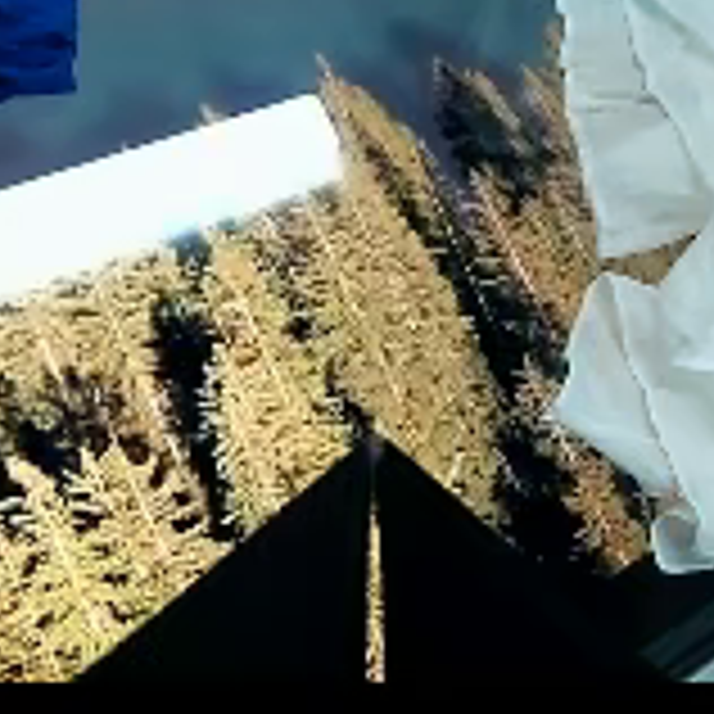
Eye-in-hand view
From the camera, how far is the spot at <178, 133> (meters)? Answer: 0.580 m
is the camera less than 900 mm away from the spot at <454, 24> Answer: Yes
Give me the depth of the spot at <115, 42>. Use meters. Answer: 0.583 m
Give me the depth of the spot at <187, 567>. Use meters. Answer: 0.511 m
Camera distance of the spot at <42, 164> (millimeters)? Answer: 550 mm
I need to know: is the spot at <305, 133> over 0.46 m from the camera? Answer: Yes
